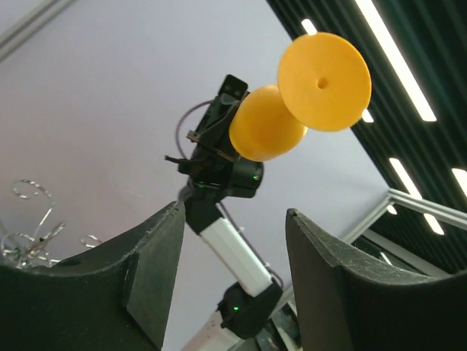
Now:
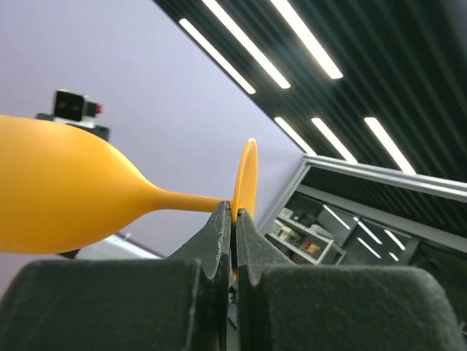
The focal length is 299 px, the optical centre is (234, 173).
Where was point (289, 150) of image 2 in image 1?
[374, 181]
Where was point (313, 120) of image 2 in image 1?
[391, 160]
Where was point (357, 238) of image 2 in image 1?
hidden
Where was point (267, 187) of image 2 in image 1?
[343, 213]
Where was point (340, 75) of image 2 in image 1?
[434, 119]
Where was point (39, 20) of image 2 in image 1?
[181, 21]
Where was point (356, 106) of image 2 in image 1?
[445, 154]
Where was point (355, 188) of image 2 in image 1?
[422, 242]
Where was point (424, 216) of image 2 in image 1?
out of view
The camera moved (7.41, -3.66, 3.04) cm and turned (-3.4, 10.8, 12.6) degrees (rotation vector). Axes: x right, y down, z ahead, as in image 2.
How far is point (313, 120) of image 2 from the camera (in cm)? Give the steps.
Same point in image 1: (391, 160)
Lens distortion: small
With the camera's turn undone = (391, 160) rotated by (3.4, -10.8, -12.6) degrees = (318, 118)
Shift in x = 318 - 313 = 5 px, too small to triangulate
Depth by eye ≈ 335.3 cm
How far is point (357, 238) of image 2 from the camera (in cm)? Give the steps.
Same point in image 1: hidden, so can't triangulate
Depth by eye ≈ 453.4 cm
